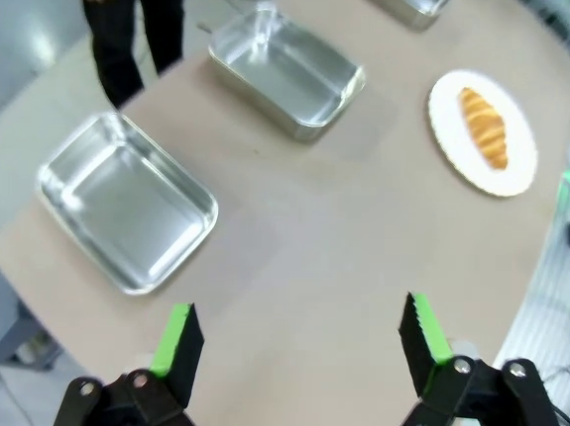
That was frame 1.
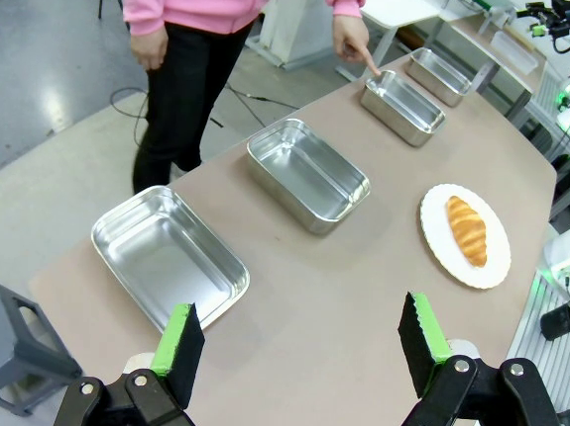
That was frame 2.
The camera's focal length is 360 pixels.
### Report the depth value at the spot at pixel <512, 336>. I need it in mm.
543

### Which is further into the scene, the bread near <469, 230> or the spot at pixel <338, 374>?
bread near <469, 230>

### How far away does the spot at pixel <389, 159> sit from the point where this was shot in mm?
685

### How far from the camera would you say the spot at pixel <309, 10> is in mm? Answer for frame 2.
1966

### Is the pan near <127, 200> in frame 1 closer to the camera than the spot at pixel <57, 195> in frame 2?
Yes

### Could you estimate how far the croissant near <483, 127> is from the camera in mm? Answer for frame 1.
485

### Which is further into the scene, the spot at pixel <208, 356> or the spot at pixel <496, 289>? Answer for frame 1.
spot at pixel <496, 289>

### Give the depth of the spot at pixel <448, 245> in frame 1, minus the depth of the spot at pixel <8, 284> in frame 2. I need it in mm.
-700

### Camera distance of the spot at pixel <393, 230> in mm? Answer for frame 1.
438

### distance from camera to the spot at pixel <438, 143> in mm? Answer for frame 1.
493

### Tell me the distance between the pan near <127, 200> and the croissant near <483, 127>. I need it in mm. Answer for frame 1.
511

